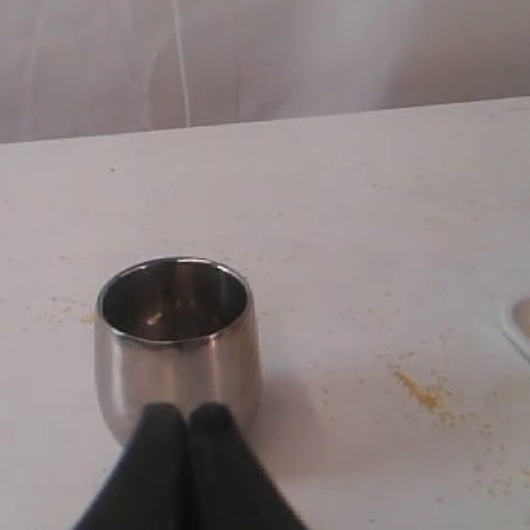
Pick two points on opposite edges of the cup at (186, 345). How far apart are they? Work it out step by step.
Real span ≈ 6.8 cm
Edge pixels: (94, 357), (257, 337)
Span in the image = √((257 − 94)² + (357 − 337)²) = 164 px
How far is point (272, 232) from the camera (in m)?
0.553
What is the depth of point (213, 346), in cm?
33.2
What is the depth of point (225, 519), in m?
0.085
